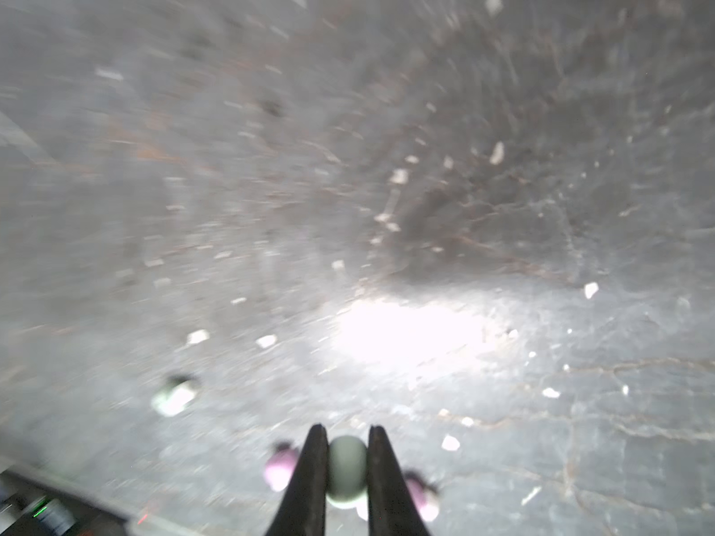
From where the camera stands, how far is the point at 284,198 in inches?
5.69

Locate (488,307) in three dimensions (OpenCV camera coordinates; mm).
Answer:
(57, 16, 134)

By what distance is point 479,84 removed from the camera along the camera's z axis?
111 millimetres

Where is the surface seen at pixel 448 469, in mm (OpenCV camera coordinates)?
(50, 104, 166)

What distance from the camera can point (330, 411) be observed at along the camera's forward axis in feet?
0.581

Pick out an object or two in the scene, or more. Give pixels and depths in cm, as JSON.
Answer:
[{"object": "pink buds", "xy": [279, 466], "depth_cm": 18.7}, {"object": "desk", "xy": [540, 278], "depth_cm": 12.5}, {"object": "mint bud", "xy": [345, 468], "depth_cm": 8.4}]

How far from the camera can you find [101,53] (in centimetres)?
14.8

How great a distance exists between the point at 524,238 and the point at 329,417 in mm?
138

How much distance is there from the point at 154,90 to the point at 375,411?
0.194m

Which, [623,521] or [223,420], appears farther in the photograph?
[223,420]

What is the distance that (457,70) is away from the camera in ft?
0.365

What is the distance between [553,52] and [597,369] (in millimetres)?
116

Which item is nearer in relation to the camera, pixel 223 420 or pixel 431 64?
pixel 431 64

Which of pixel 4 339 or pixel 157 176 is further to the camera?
pixel 4 339

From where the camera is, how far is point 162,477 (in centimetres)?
25.2

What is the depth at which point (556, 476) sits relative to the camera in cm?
15.0

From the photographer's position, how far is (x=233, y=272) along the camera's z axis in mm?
166

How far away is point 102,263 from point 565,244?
26.0cm
